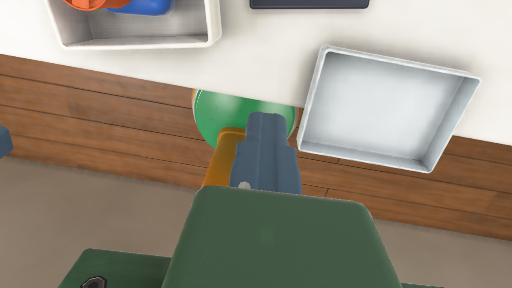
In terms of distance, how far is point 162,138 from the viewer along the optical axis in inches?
50.07

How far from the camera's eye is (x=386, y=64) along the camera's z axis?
0.340m

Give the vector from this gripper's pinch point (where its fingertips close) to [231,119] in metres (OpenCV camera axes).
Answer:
(-0.091, -0.075, 0.826)

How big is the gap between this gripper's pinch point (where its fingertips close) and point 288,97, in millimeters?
208

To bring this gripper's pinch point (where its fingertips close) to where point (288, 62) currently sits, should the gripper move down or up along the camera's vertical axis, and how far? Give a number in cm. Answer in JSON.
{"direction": "up", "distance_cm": 8.8}

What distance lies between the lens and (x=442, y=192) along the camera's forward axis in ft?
4.363

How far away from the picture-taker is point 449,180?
1298 mm

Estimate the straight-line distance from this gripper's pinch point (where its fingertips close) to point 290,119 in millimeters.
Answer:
826

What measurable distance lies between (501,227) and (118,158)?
1.889 m

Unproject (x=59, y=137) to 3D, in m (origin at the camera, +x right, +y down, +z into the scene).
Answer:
(-0.894, -0.030, 1.297)

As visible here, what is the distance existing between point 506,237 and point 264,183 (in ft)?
6.192

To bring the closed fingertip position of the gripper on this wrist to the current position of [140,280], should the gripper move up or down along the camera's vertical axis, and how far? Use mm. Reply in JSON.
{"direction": "down", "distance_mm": 38}

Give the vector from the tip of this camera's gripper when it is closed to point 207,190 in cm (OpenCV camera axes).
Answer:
(-1.4, 1.9, -11.9)

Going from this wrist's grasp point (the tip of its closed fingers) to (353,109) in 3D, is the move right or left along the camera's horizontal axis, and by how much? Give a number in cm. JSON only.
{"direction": "right", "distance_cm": 12.0}

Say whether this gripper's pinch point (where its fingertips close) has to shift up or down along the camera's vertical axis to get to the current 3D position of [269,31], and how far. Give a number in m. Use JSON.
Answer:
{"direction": "up", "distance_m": 0.120}

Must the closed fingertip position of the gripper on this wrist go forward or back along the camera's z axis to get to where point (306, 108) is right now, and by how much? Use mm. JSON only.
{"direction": "forward", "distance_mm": 186}

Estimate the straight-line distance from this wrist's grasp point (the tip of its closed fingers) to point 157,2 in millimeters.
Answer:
200

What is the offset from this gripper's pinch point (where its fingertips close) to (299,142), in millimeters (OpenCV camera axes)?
(50, 9, 195)

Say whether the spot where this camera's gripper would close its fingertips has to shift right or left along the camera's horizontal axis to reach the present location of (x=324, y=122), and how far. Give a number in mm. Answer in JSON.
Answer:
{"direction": "right", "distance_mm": 85}

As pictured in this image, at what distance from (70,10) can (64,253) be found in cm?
95.9
